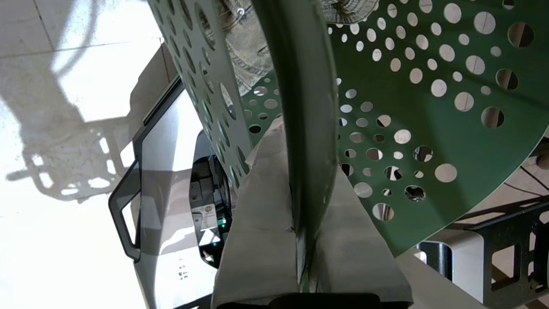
Q: Along the viewing direction, how far away is the spot at pixel (536, 65)?
A: Approximately 206 millimetres
Q: Going by depth from the camera, is the spot at pixel (413, 46) the nearer one relative to the spot at pixel (545, 89)? True or false?
A: False
Q: Work out how far the spot at pixel (446, 35) is from the camera's viewpoint.
A: Approximately 253 millimetres
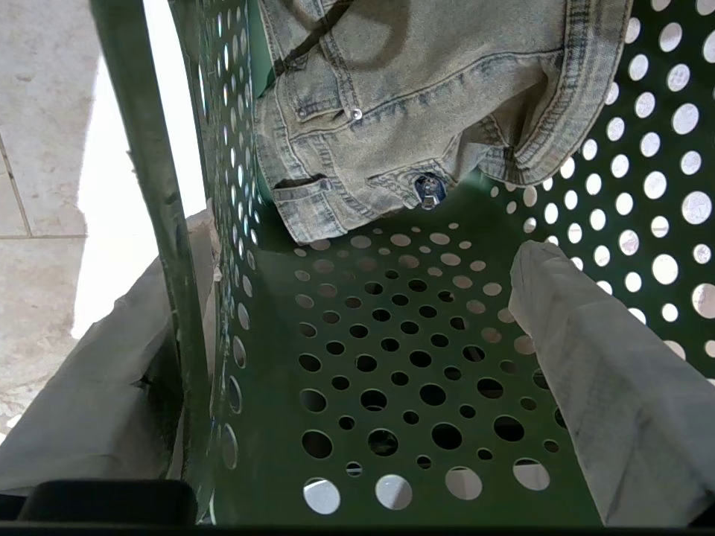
Q: Along the viewing direction, how far away is the spot at pixel (502, 366)?
A: Approximately 272 millimetres
Q: Going by depth from the camera, is the spot at pixel (607, 271) the nearer one relative to the spot at pixel (667, 211)? True or false?
A: False
Q: Work out how far the spot at pixel (651, 184) is from the camera's viewpoint.
A: Approximately 259 millimetres
